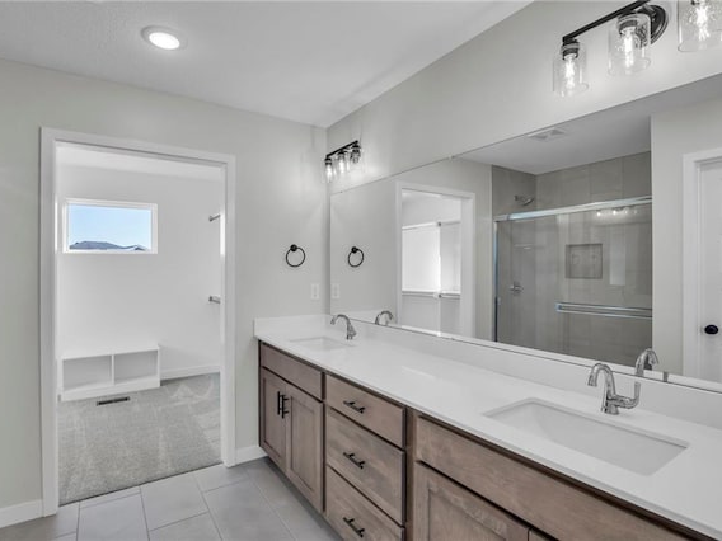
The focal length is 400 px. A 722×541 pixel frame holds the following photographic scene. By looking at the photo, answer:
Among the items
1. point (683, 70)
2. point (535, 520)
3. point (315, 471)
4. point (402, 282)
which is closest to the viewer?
point (535, 520)

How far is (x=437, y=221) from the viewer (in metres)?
2.14

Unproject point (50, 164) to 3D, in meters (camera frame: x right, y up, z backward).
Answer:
(-1.70, 0.58, -2.15)

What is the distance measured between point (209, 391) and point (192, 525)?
7.23 ft

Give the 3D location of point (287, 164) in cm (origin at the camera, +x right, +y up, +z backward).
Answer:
(-54, 77, -291)

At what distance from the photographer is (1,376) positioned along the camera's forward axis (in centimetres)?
205

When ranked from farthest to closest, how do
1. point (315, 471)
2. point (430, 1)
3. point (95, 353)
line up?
point (95, 353) > point (315, 471) > point (430, 1)

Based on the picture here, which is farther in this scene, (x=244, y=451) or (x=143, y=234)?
(x=143, y=234)

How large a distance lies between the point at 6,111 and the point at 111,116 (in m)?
0.47

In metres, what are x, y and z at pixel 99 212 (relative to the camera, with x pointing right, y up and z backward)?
(-2.85, 0.63, -4.30)

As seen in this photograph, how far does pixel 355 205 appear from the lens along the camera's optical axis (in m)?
2.79

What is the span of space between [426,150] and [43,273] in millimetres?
2194

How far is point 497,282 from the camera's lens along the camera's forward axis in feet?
6.07

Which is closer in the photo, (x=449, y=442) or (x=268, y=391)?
(x=449, y=442)

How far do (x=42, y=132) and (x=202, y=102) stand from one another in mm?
908

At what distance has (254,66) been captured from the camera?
2171mm

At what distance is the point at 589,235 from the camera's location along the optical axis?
1506 mm

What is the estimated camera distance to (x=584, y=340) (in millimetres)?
1529

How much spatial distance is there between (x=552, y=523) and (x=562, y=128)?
1345 millimetres

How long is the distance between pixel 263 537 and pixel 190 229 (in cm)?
365

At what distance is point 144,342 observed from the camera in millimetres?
4395

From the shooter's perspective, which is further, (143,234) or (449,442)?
(143,234)

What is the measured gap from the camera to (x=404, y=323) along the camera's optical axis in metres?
2.37
